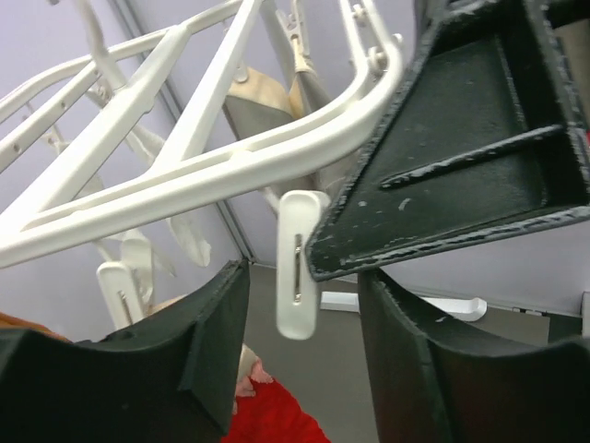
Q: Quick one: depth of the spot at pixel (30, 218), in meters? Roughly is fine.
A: Around 0.16 m.
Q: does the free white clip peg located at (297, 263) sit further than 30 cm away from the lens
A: No.
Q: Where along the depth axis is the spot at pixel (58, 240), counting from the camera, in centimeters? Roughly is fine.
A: Around 14 cm.
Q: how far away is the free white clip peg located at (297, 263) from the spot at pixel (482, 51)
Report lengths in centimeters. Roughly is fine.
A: Around 8 cm.
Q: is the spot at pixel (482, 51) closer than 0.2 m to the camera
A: Yes.
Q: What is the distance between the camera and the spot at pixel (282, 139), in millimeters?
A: Around 119 mm.
